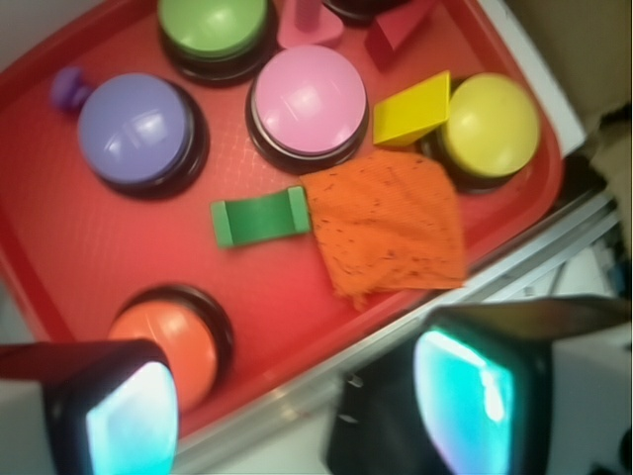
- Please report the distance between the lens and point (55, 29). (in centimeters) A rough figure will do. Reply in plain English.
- Point (55, 29) sits about 22 cm away.
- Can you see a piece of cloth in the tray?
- Yes, there is a piece of cloth lying in the tray.
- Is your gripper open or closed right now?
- My gripper is open, with a wide gap between its two fingers.
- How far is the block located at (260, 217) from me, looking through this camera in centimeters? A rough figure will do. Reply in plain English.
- That's 22 cm.
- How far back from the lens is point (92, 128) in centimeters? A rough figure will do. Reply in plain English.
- Looks like 20 cm.
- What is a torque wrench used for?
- A torque wrench is used to tighten bolts or nuts to a set tightness.
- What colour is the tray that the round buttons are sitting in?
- Red
